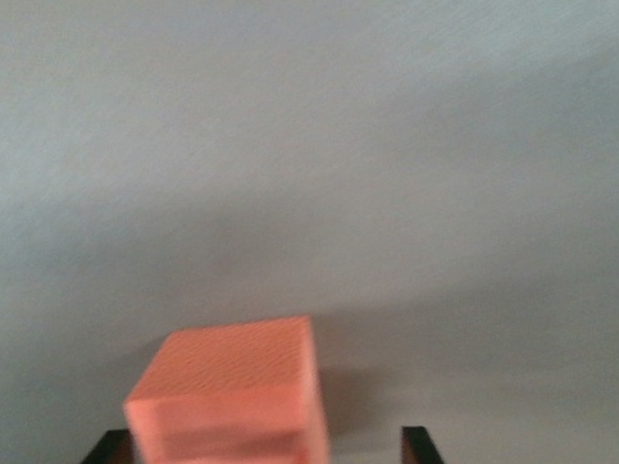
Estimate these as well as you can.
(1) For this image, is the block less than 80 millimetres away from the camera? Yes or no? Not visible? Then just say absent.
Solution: No.
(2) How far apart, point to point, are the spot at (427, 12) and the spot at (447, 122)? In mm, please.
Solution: 42
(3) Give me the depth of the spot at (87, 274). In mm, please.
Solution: 211
